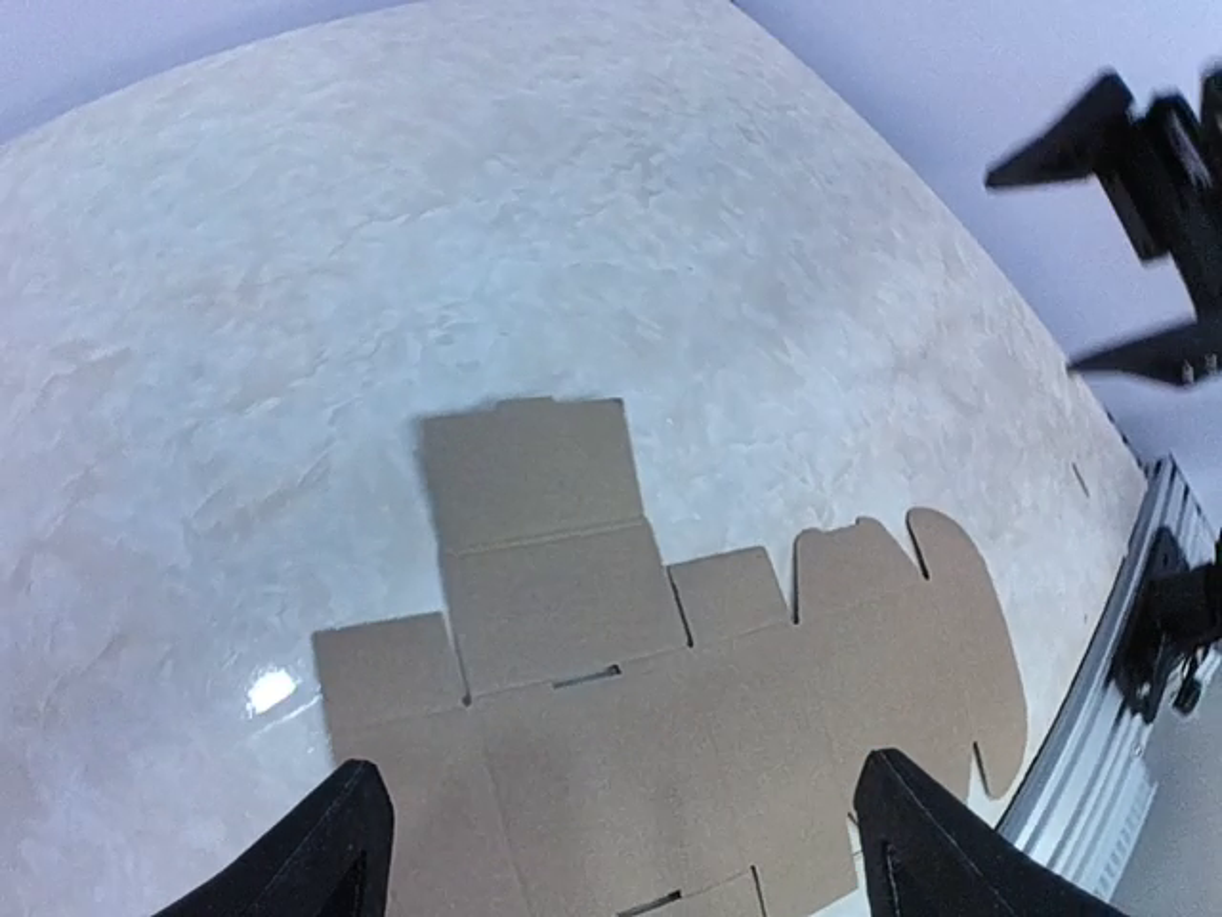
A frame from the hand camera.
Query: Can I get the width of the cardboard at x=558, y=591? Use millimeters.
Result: 96 mm.
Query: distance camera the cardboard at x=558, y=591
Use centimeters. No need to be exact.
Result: 29 cm.
